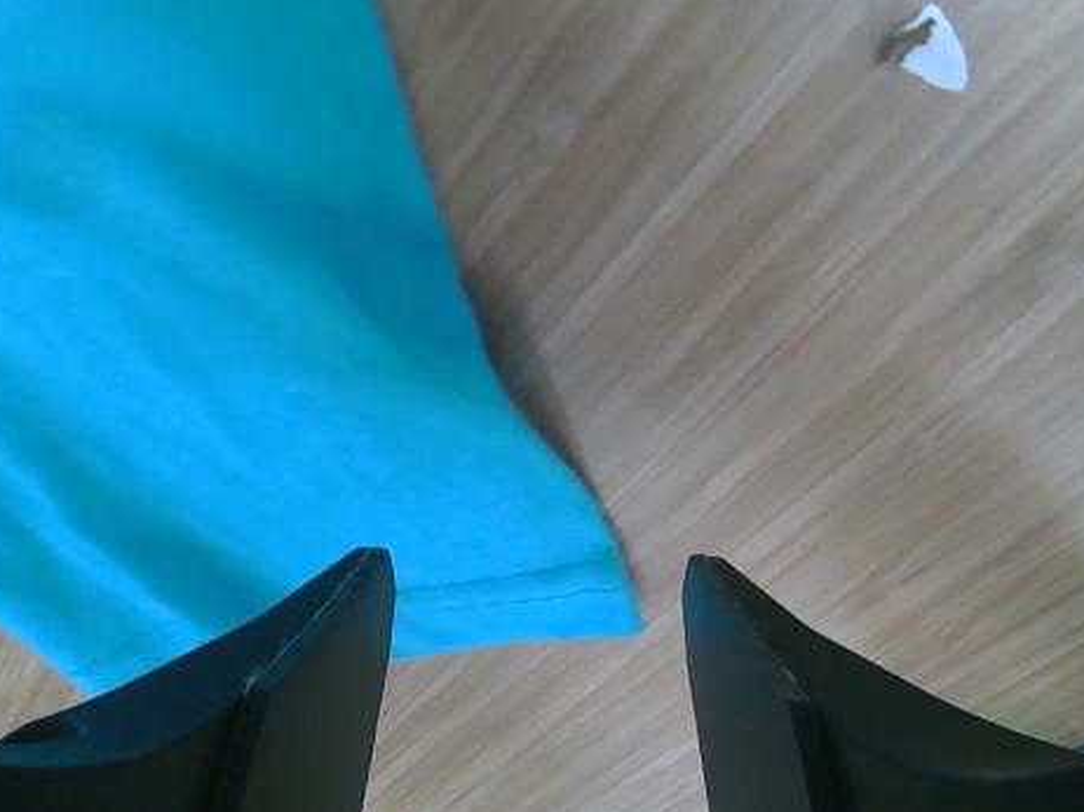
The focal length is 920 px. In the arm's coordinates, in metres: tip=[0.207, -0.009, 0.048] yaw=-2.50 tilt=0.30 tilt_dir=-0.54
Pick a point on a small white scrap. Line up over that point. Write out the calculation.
Small white scrap: pixel (930, 50)
Going straight down, the gripper lands at: (560, 439)
Error right in the image ≈ 0.055 m
Error up in the image ≈ 0.074 m
Image right, in the arm's axes = (cos(yaw), sin(yaw)) = (cos(-2.50), sin(-2.50)) = (-0.801, -0.598)
Image up, in the arm's axes = (-sin(yaw), cos(yaw)) = (0.598, -0.801)
Move = error right × image right + error up × image up = 0.055 × (-0.801, -0.598) + 0.074 × (0.598, -0.801) = (0.000, -0.092) m
New position = tip + move = (0.207, -0.009) + (0.000, -0.092) = (0.207, -0.101) m
Distance to move = √(0.000² + (-0.092)²) = 0.092 m
Already lined up (within 0.02 m)? 0.092 ≥ 0.02, so no
